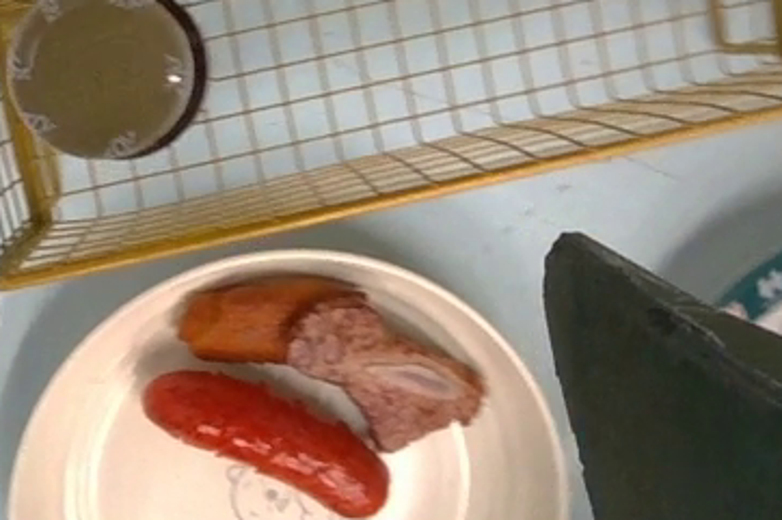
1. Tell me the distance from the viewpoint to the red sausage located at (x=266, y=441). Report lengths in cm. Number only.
32.4
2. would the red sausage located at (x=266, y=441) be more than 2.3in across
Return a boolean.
False
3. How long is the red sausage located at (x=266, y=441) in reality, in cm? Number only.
9.3
